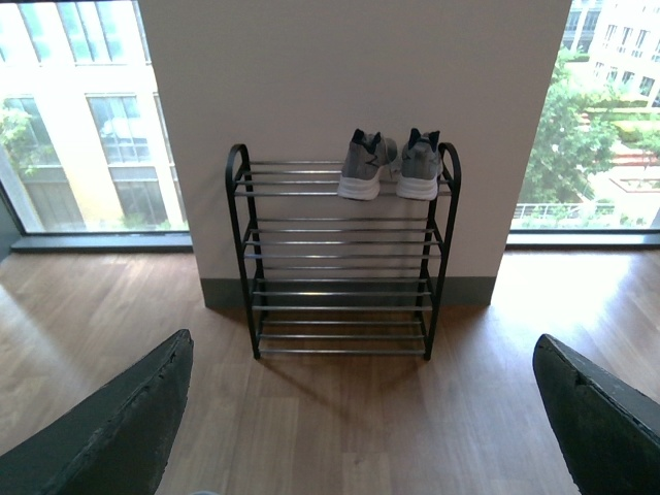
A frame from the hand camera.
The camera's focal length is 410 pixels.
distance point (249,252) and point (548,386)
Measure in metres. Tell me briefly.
Roughly 1.12 m.
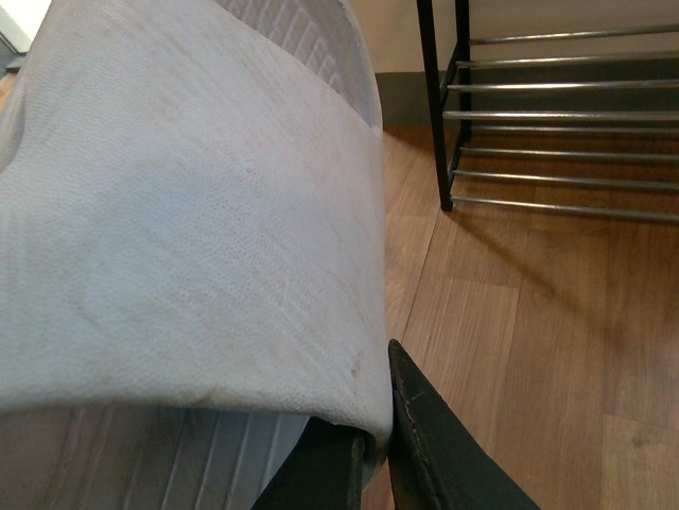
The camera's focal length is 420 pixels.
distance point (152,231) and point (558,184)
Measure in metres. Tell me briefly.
Roughly 0.73 m.
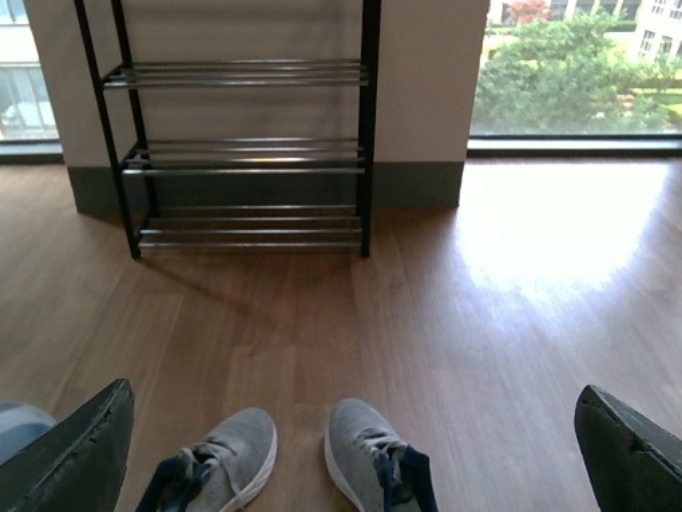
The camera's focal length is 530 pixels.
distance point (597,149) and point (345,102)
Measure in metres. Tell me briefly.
Roughly 0.84 m.
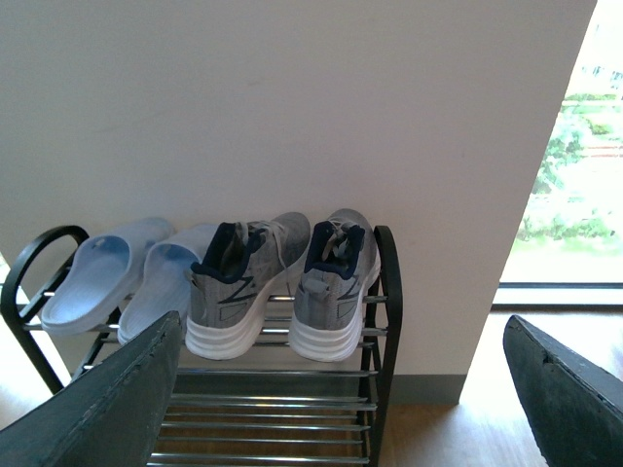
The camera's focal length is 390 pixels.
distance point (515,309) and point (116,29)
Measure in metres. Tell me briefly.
Roughly 1.32 m.
